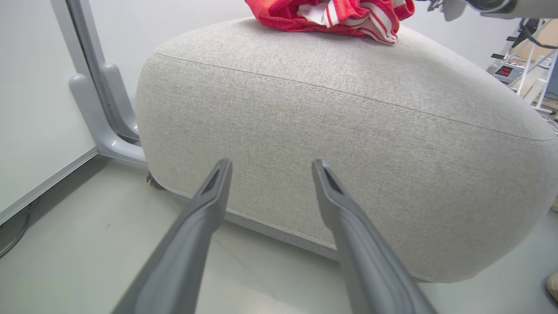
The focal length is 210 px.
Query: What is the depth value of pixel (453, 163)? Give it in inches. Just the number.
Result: 7.9
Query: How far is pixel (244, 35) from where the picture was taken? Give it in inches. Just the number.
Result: 11.3
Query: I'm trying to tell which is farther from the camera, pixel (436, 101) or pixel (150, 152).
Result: pixel (150, 152)
